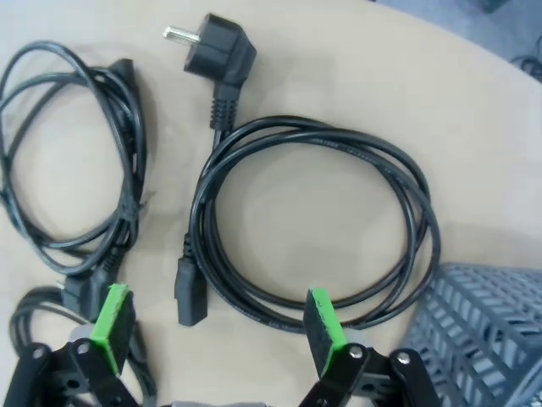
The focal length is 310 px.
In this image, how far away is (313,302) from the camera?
0.12 m

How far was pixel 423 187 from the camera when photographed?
7.28 inches

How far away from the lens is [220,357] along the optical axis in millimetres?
227

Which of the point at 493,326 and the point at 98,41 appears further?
the point at 98,41

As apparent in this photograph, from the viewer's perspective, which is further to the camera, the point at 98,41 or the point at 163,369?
the point at 163,369

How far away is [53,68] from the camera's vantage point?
17.7 centimetres

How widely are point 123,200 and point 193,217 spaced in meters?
0.05

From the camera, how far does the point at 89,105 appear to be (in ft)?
0.61

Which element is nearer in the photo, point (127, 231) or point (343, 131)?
point (343, 131)

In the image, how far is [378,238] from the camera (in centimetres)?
20.7

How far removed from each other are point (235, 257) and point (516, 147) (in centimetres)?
23.7

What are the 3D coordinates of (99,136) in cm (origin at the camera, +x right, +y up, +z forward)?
(-12.2, 5.3, 19.1)

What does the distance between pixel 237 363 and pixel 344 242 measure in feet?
0.42

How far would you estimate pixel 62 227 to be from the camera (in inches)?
8.05

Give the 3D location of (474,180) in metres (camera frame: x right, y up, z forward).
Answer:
(0.152, 0.023, 0.195)

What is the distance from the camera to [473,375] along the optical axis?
127mm
